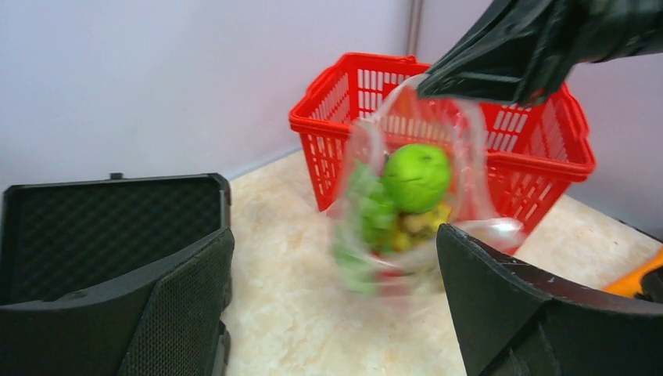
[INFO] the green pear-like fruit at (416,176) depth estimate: 298 millimetres
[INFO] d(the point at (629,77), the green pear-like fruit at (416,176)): 615 millimetres
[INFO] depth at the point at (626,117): 655 millimetres
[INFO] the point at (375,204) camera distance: 312 millimetres
